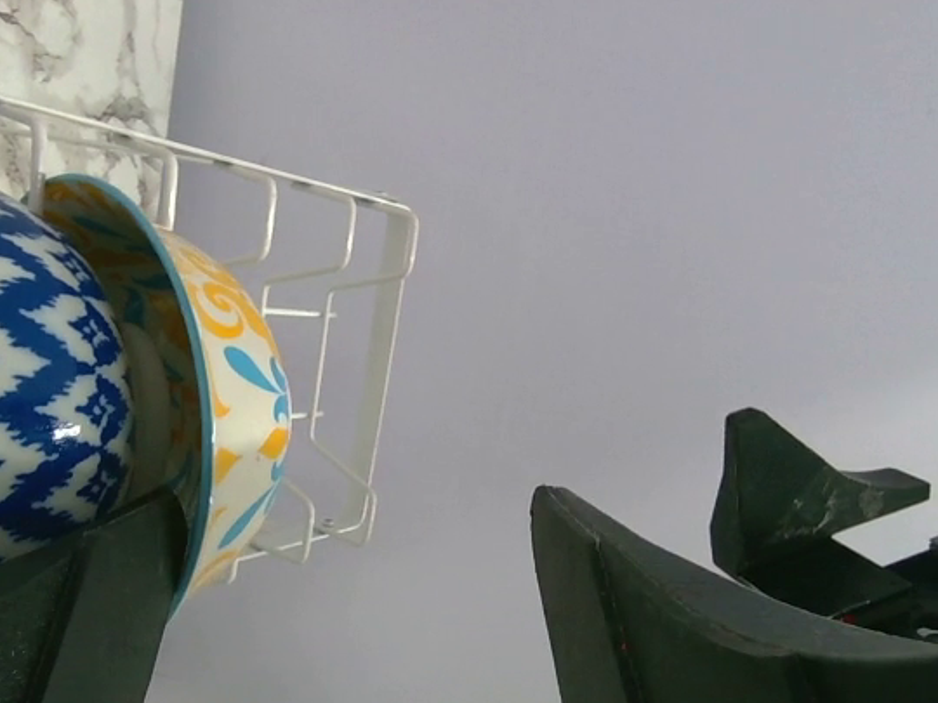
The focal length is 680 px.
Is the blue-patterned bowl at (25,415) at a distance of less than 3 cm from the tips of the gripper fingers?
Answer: No
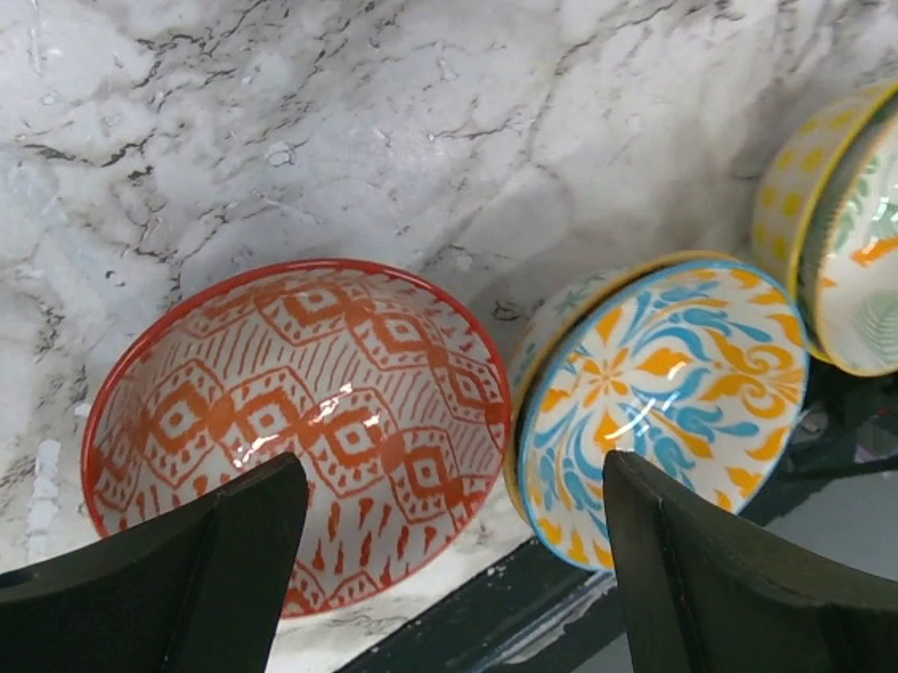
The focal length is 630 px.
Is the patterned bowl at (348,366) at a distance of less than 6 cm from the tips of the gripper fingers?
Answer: No
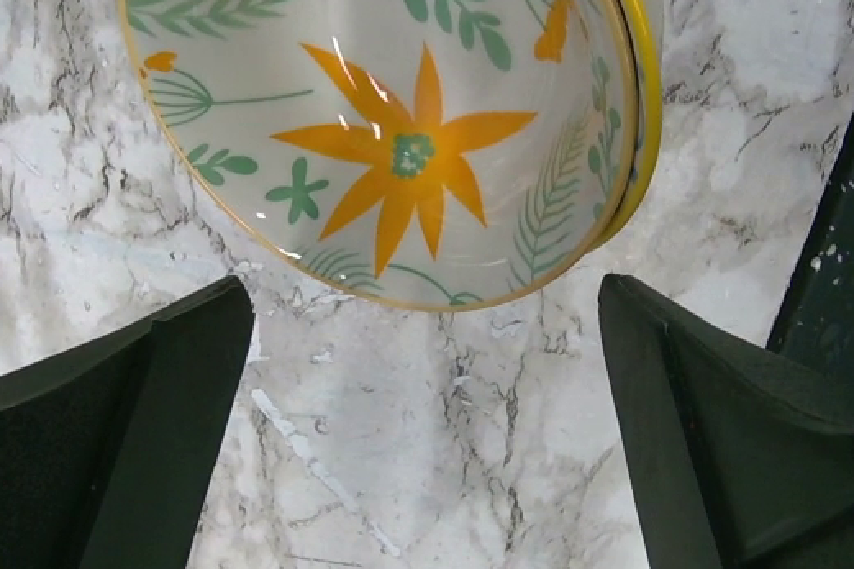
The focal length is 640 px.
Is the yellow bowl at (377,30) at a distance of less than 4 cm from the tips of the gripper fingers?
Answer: No
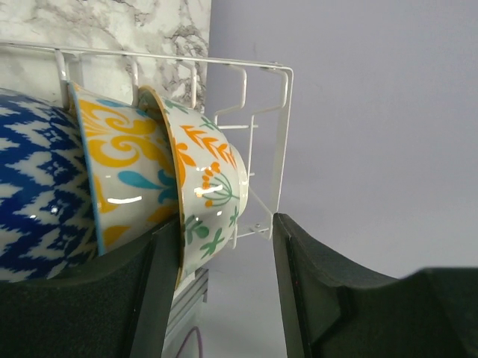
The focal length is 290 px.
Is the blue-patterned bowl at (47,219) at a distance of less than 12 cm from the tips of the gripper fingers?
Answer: Yes
